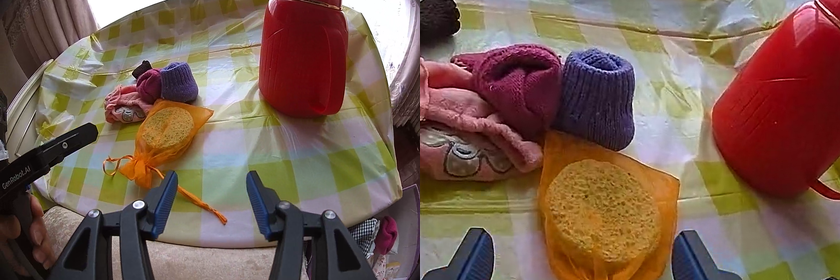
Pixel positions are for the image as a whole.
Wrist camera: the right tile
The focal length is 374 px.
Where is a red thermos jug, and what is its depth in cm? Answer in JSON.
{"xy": [805, 79], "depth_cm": 26.5}
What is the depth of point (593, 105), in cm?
25.9
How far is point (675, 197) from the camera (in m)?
0.264
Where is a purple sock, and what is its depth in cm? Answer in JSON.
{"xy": [597, 100], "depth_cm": 25.8}
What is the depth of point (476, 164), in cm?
22.9
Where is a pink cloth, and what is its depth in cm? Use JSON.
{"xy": [431, 121], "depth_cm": 22.6}
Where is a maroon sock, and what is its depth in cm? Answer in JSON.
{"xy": [521, 85], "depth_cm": 24.1}
